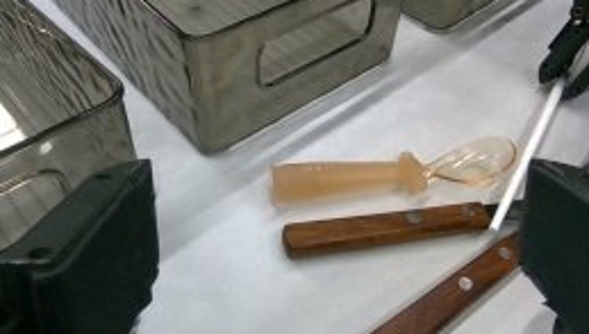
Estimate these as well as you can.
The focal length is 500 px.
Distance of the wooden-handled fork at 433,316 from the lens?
Approx. 7.9 inches.
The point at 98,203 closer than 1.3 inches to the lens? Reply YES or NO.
NO.
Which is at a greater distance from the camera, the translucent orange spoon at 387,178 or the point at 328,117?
The point at 328,117.
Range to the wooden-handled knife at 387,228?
Approx. 9.0 inches.
